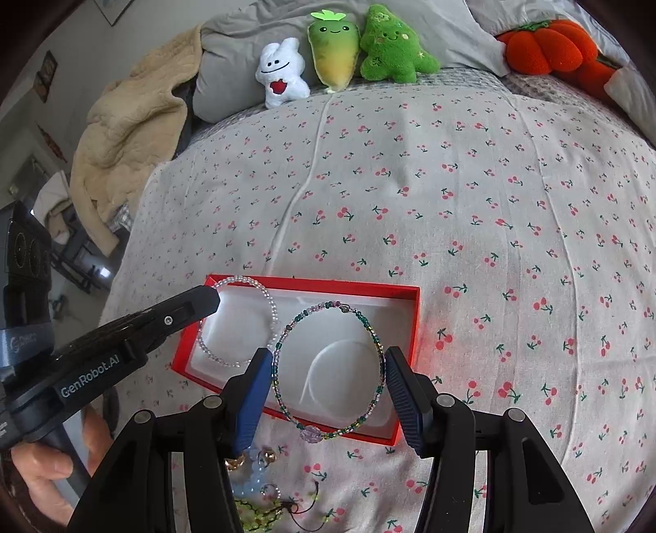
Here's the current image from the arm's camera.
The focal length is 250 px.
### Estimate how far from the lens the spot at [395, 169] is. Report lengths in centimeters.
25

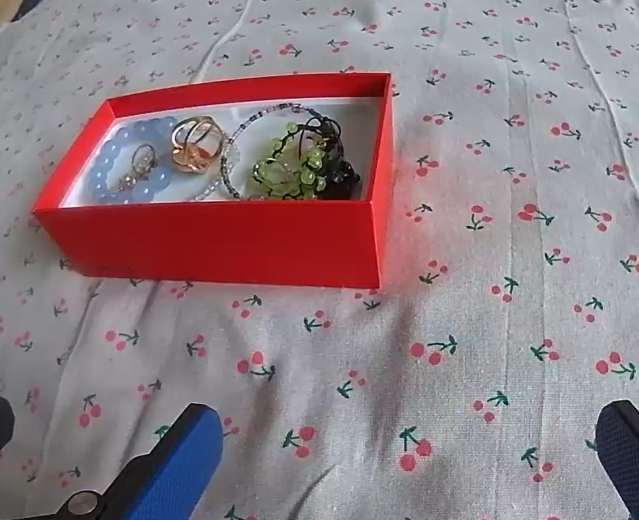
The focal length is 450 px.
### Estimate how far from the lens the spot at [578, 501] is. Report lengths in centimeters.
13

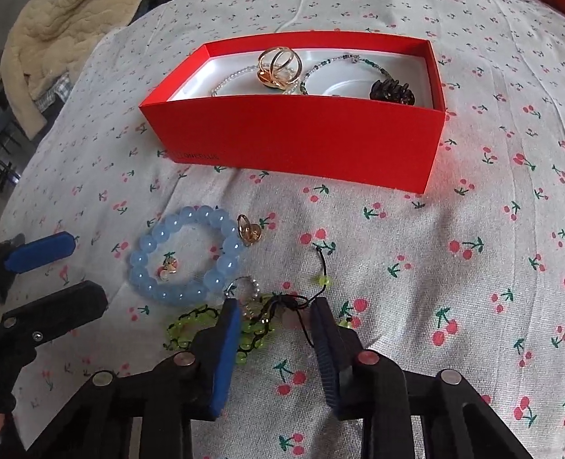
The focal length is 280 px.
### Estimate how far from the lens the spot at [211, 363] is. Report lengths in centimeters.
8

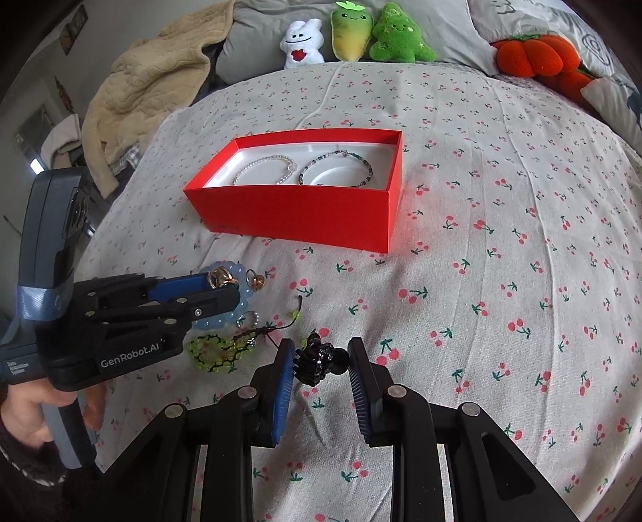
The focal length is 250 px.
### Estimate how far from the lens the spot at [324, 69] is. Report lengths in centimeters.
35

